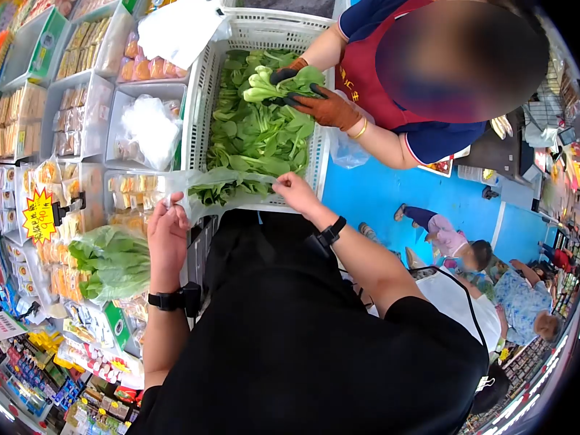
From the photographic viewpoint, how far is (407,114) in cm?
41.6

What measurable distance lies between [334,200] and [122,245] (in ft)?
4.626

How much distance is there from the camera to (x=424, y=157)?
459 mm

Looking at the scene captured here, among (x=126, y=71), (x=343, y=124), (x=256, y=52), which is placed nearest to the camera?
(x=343, y=124)

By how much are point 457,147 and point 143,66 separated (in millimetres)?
957

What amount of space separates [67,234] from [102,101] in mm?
460

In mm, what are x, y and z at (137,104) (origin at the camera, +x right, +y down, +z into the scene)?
(-456, -344, 496)

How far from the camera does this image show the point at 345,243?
48.6cm

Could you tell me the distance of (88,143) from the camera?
18.60 inches

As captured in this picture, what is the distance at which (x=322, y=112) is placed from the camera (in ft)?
1.368

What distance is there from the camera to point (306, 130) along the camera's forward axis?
0.743 m

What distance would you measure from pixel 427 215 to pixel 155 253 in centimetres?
175.3

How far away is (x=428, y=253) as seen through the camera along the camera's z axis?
174.0 cm

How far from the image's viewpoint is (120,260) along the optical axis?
20.43 inches

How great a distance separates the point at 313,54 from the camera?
455 millimetres

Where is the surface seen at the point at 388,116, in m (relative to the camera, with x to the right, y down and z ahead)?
(0.243, -0.237, 0.460)

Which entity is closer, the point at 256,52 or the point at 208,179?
the point at 208,179

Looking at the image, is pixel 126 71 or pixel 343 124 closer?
pixel 343 124

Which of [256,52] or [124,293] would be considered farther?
[256,52]

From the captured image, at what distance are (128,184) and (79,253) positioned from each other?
31.5 cm

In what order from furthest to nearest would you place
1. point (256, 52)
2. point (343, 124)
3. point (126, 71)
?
point (256, 52), point (126, 71), point (343, 124)

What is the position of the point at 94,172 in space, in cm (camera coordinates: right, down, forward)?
(-64.4, -14.6, 51.5)

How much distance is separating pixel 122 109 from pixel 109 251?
0.512 m
